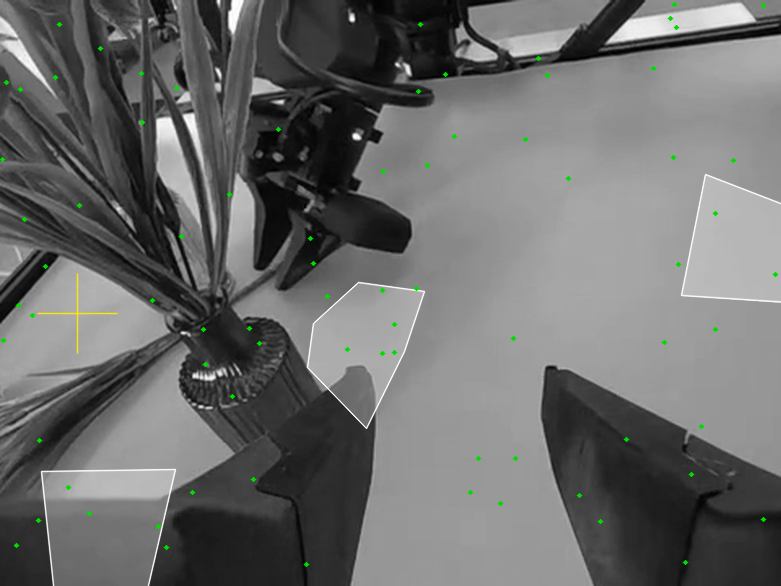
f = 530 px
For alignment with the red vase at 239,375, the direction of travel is left.
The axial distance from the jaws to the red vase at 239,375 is 129 mm.
